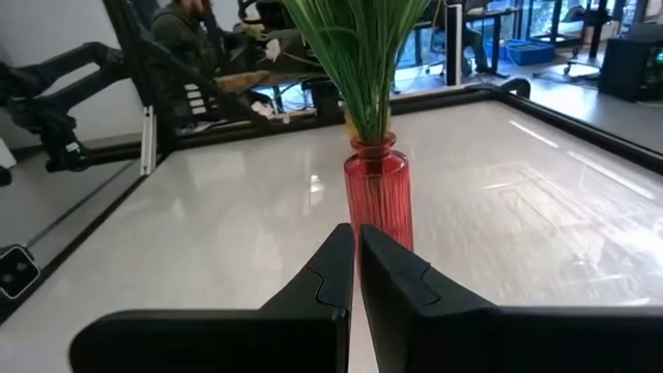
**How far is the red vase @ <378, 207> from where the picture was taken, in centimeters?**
26.0 centimeters.

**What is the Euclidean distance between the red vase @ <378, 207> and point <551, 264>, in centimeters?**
17.3 centimeters.

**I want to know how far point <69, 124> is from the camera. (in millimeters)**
749 millimeters.

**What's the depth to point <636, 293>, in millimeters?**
259 millimeters.

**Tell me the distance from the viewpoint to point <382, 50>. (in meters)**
0.225 meters.

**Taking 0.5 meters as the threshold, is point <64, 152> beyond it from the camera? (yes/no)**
Yes.

